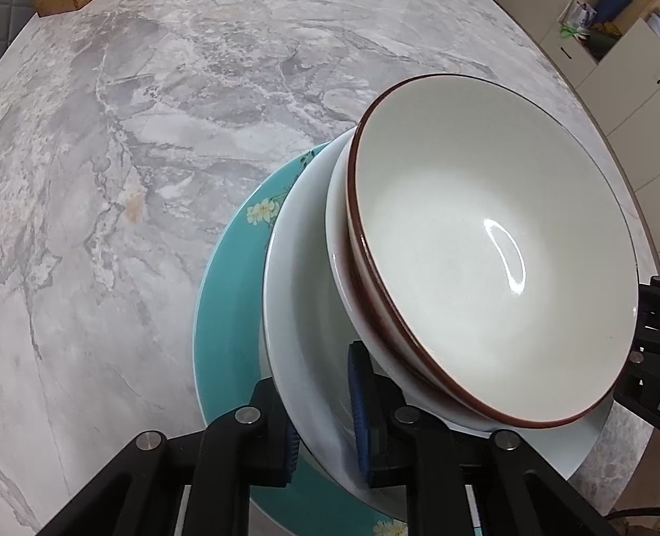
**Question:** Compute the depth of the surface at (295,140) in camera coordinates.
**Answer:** It's about 7.8 in away.

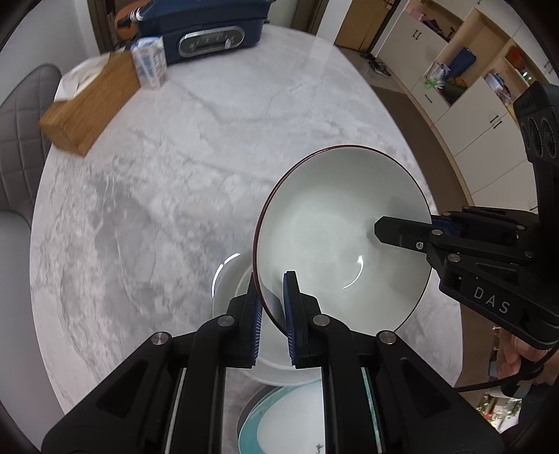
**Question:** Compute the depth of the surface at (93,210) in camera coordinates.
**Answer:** It's about 9.5 in away.

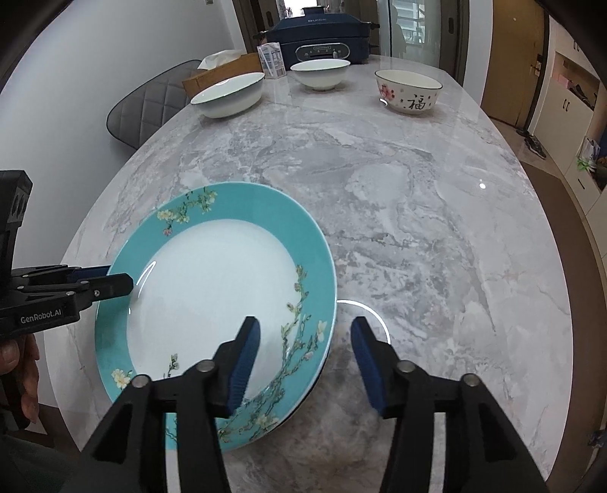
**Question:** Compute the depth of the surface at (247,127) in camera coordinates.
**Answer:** It's about 13.2 in away.

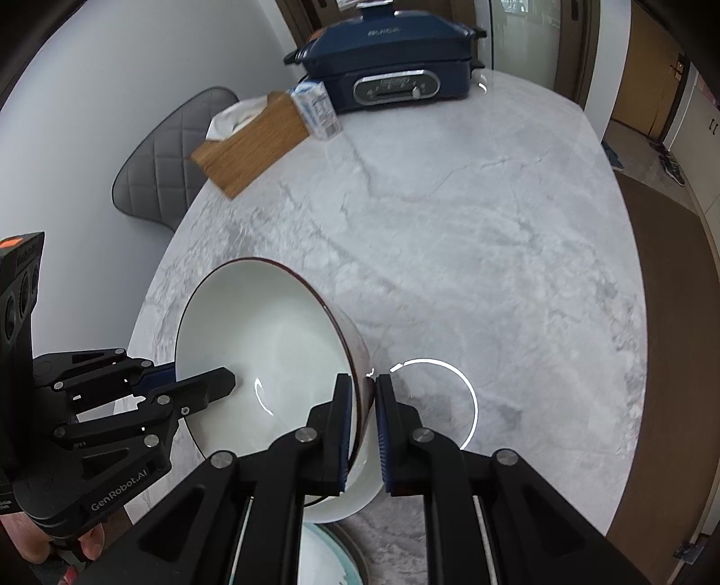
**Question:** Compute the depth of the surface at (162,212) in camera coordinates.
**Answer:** It's about 24.8 in away.

